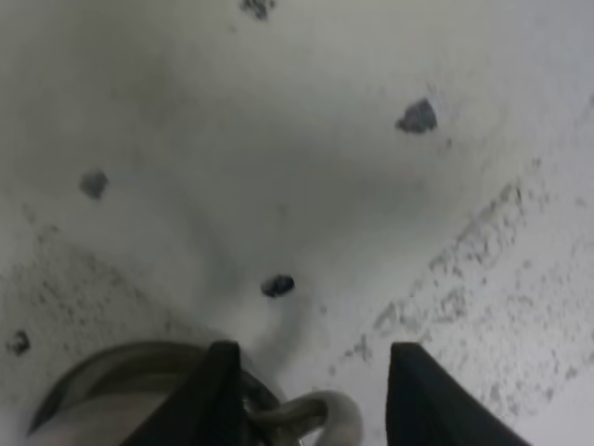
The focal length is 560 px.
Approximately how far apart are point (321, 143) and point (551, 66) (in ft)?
0.236

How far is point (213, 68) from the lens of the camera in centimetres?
17.7

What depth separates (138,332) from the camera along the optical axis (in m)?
0.190

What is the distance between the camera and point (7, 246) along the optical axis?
0.622 ft

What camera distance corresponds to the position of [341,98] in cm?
17.5

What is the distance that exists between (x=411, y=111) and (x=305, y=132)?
0.033 m

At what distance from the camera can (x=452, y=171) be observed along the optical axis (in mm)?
175

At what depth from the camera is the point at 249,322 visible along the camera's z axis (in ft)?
0.612

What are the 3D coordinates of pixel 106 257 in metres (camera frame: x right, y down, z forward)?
(-0.065, 0.010, 0.187)

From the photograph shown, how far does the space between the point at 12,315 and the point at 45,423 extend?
38mm

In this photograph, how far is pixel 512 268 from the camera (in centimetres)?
17.8

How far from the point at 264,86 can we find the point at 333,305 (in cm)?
7.3

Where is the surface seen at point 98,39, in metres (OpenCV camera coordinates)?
(-0.064, -0.059, 0.179)

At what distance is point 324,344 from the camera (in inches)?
7.30

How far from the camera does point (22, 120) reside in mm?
184

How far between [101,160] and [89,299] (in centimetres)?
4.7

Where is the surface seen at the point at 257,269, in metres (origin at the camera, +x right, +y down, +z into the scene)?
(-0.015, 0.014, 0.184)

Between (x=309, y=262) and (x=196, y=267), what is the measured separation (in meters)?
0.037
